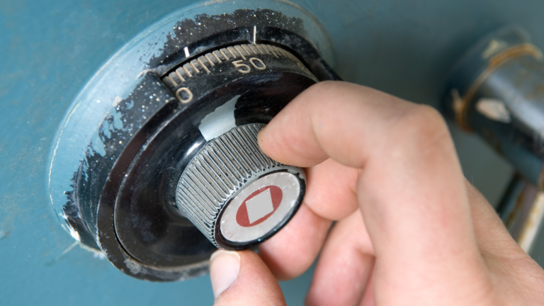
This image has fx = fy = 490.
### What's the distance between the combination lock dial at (185, 144) and the knurled metal dial grip at (238, 190) (centimeters)? Roughly is fine.
2

### Which is farther out, point (91, 185) or point (413, 37)?
point (413, 37)

### Need depth of point (430, 241) from the camera. Answer in centimeters. Roughly is fine.
10

### If I'm looking through this camera, how far away is the combination lock dial (centimeters)? Roughly is fine.
13

